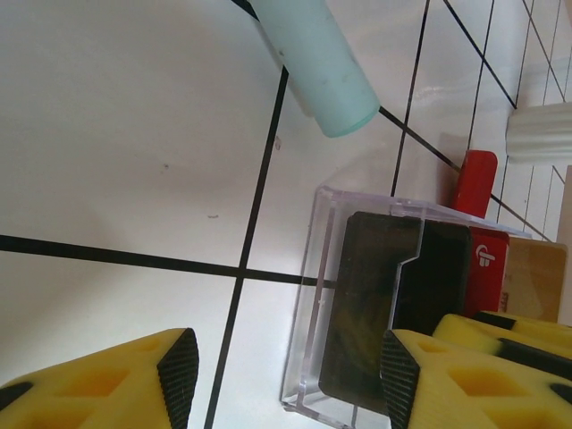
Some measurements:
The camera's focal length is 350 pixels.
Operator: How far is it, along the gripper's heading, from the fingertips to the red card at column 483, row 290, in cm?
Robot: 7.0 cm.
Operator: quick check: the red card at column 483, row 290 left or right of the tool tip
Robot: Right.
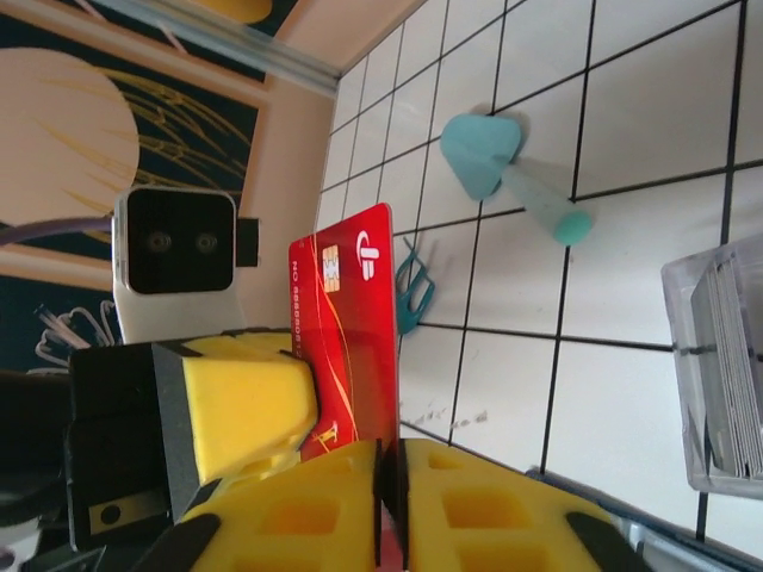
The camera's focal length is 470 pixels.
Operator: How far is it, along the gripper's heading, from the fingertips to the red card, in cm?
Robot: 3.1 cm.
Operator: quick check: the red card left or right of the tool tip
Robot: Left.
